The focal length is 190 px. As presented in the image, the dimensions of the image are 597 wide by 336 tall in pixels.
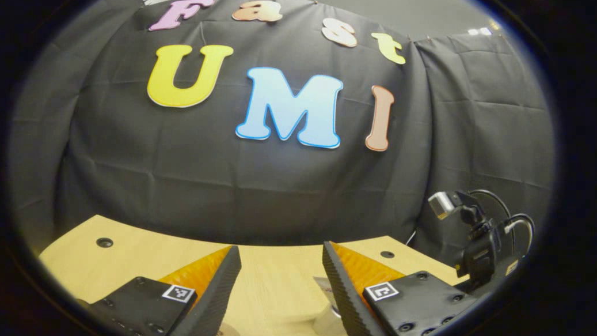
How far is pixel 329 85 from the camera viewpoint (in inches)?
29.07

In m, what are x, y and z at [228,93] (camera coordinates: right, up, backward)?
(-0.273, 0.338, -0.635)

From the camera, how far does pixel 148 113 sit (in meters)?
0.522

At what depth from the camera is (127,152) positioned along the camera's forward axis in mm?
493

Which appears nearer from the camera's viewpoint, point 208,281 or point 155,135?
point 208,281

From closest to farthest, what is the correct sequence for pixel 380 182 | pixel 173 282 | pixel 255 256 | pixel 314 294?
pixel 173 282
pixel 314 294
pixel 255 256
pixel 380 182

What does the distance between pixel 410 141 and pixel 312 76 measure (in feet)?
2.125

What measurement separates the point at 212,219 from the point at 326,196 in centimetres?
47.2

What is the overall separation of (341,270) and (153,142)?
75.6cm

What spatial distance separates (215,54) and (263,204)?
0.760 meters

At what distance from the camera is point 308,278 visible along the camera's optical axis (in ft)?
1.386

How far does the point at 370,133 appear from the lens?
2.620 ft

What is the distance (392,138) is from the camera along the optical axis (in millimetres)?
846

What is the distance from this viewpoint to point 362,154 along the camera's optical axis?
0.798 m

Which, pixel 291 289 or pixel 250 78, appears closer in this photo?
pixel 291 289

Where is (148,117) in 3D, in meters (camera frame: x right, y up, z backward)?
(-0.591, 0.225, -0.524)

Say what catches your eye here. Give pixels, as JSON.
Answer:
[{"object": "cup", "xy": [329, 322]}]

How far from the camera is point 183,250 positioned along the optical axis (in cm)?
42.2
